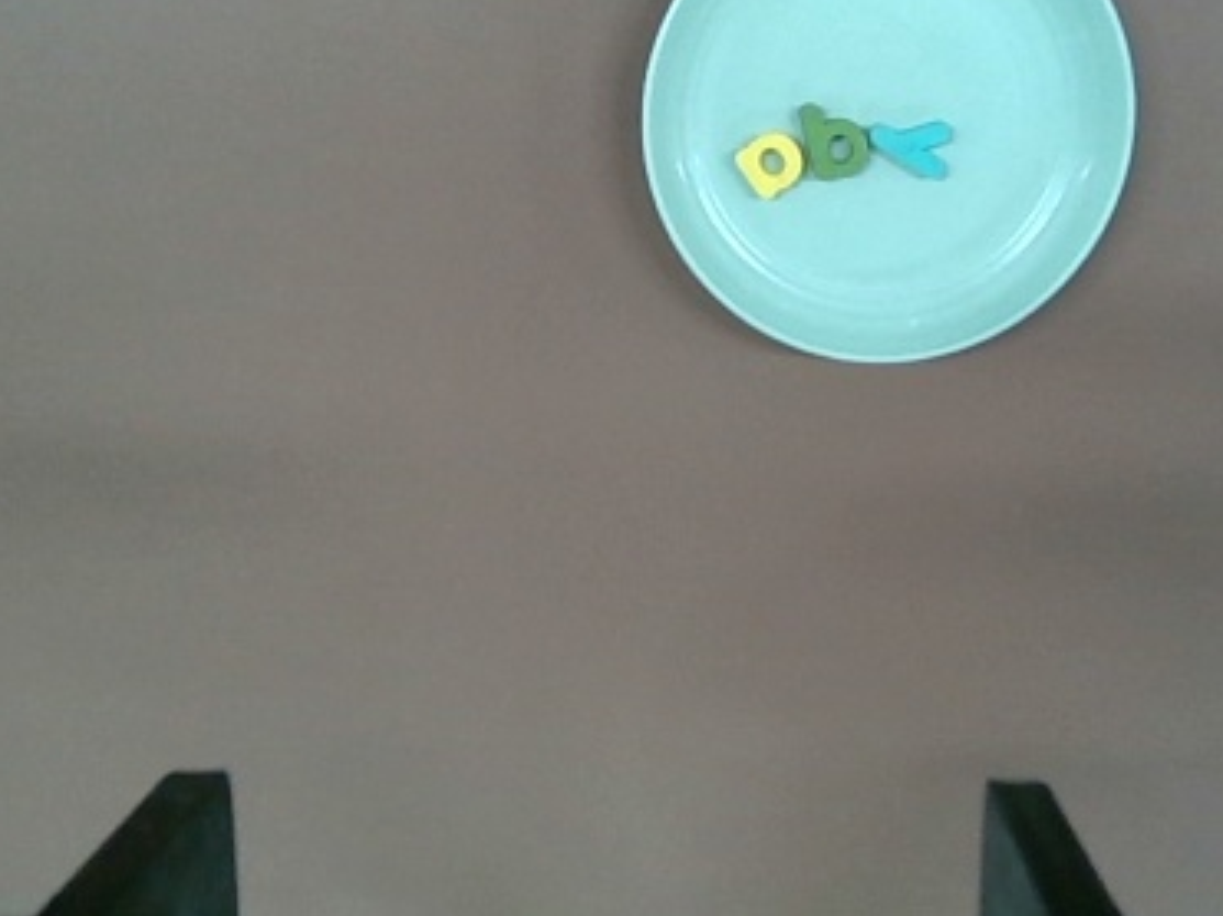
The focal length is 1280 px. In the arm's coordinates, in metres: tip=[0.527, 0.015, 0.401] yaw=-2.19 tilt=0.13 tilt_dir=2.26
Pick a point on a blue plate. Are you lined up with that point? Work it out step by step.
Blue plate: at (898, 1)
Spot straight below the gripper: (698, 268)
Error right in the image ~ 0.082 m
Error up in the image ~ 0.107 m
Image right, in the arm's axes = (cos(yaw), sin(yaw)) = (cos(-2.19), sin(-2.19)) = (-0.580, -0.814)
Image up, in the arm's axes = (-sin(yaw), cos(yaw)) = (0.814, -0.580)
Move = error right * image right + error up * image up = 0.082 * (-0.580, -0.814) + 0.107 * (0.814, -0.580) = (0.040, -0.129) m
Target = tip + move = (0.527, 0.015) + (0.040, -0.129) = (0.567, -0.114) m
Length of the move = sqrt(0.040**2 + (-0.129)**2) = 0.135 m
Lined up (within 0.02 m)? 0.135 >= 0.02, so no
